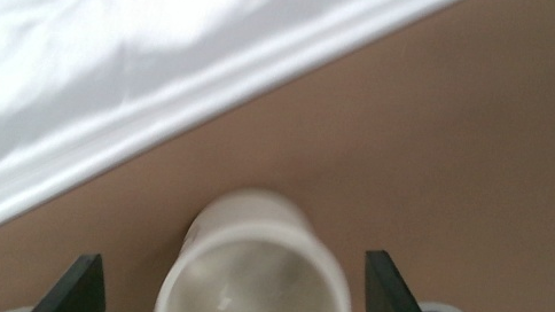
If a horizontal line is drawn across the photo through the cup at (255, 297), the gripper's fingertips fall above it.
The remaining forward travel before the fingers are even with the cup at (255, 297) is 126 millimeters.
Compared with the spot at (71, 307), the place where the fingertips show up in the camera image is higher.
